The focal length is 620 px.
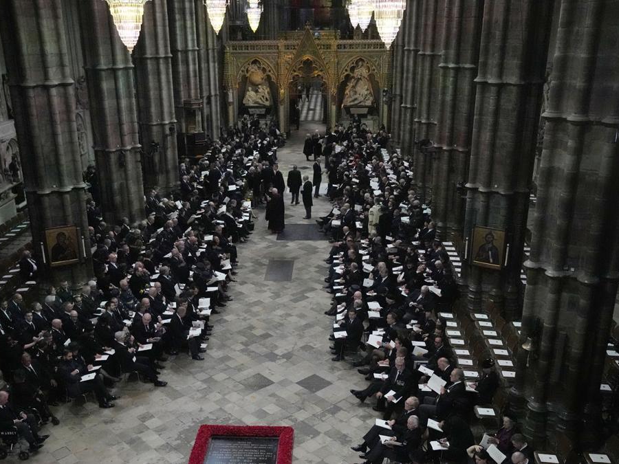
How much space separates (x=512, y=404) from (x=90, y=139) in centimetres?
2185

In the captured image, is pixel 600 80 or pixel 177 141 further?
pixel 177 141

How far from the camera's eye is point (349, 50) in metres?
37.6

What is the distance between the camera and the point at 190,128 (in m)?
30.4

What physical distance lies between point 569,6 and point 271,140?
2395 centimetres

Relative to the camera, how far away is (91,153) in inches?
1078

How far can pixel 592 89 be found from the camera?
936cm

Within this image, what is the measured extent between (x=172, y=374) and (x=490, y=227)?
7.95m

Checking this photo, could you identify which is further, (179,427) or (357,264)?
(357,264)

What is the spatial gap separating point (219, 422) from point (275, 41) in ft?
98.6

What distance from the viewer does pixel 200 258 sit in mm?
17217

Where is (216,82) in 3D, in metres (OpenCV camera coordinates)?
(-5.32, -8.51, 35.26)

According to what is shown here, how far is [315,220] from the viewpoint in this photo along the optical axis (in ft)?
78.3

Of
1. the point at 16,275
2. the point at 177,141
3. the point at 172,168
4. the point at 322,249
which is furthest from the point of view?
the point at 177,141

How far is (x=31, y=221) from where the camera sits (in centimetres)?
1567

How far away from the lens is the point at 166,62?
23.2 meters

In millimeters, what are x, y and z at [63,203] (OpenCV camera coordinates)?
(-6237, -716, 15482)

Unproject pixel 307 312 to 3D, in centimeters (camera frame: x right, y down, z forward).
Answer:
(-7, 209, 1621)

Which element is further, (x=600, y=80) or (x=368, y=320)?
(x=368, y=320)

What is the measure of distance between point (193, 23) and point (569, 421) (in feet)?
80.8

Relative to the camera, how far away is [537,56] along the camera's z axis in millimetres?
13699

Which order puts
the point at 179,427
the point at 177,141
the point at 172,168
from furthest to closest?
the point at 177,141 → the point at 172,168 → the point at 179,427

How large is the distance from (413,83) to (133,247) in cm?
1567
